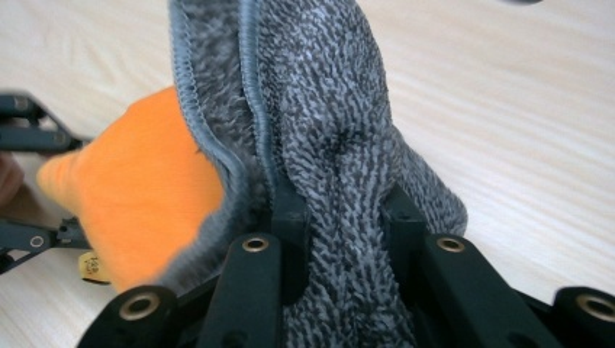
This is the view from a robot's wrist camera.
Please compute the straight-line distance between the spot at pixel (79, 332) and the spot at pixel (206, 142).
[1] 33.2 cm
[2] 17.1 cm

2

Which is farther from the spot the photo was taken from, the spot at pixel (79, 332) or the spot at pixel (534, 31)?
[1] the spot at pixel (534, 31)
[2] the spot at pixel (79, 332)

1

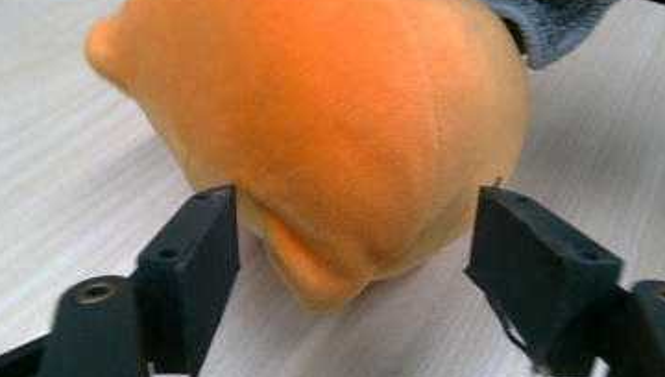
Please compute the straight-line distance between the spot at pixel (422, 311) and the spot at pixel (564, 248).
[1] 8.7 cm
[2] 5.5 cm

1

Which is farther from the spot the photo was taken from, the spot at pixel (0, 34) or the spot at pixel (377, 65)?
[1] the spot at pixel (0, 34)
[2] the spot at pixel (377, 65)

1

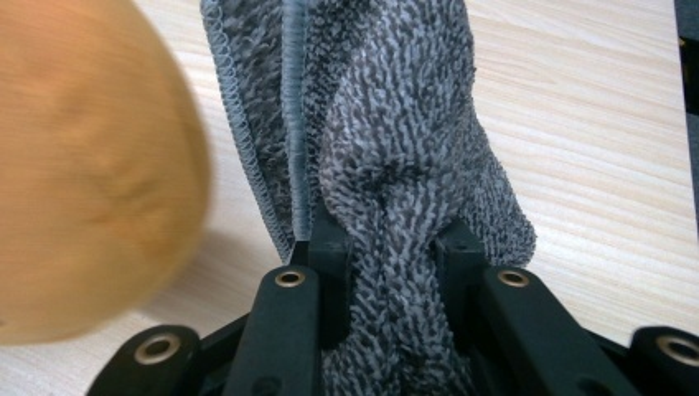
Please compute the straight-line distance between the spot at pixel (459, 264) and the spot at pixel (511, 119).
[1] 6.4 cm
[2] 19.7 cm
[3] 34.4 cm
[4] 11.2 cm

2

Which is farther from the spot the photo was taken from, the spot at pixel (531, 190) or the spot at pixel (389, 60)?
[1] the spot at pixel (389, 60)
[2] the spot at pixel (531, 190)

2

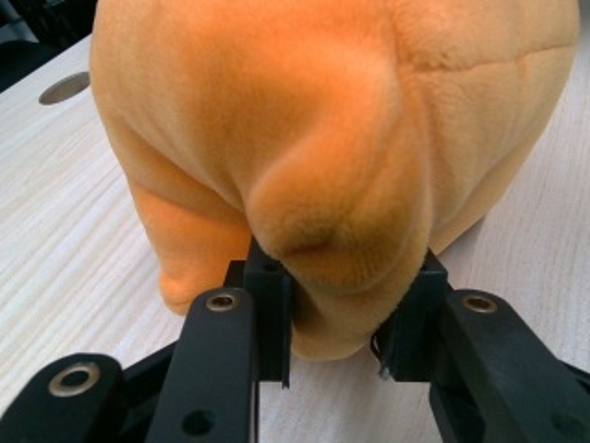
Please compute the straight-line distance between the spot at pixel (2, 407) and the spot at pixel (413, 379).
[1] 60.9 cm
[2] 29.6 cm
[3] 7.0 cm
[4] 14.4 cm

4

Which is farther from the spot the photo was taken from, the spot at pixel (413, 379) or the spot at pixel (555, 314)?
[1] the spot at pixel (413, 379)
[2] the spot at pixel (555, 314)

2

